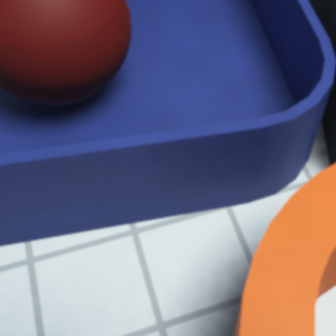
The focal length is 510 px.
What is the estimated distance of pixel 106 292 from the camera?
157 mm

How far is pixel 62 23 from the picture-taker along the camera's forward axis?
0.158m

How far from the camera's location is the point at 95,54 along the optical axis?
167 mm

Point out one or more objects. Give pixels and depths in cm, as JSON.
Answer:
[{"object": "ball", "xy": [46, 22], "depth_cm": 15.7}, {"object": "tray", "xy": [176, 73], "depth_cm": 20.9}]

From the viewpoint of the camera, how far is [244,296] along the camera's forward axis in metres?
0.105

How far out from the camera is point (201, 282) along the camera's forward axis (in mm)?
158

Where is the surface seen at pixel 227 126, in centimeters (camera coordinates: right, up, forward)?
(1.7, 1.2, 14.2)

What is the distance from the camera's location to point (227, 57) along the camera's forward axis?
0.214 meters

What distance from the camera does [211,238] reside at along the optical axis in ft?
0.547

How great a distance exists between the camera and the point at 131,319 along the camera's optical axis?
6.00 inches
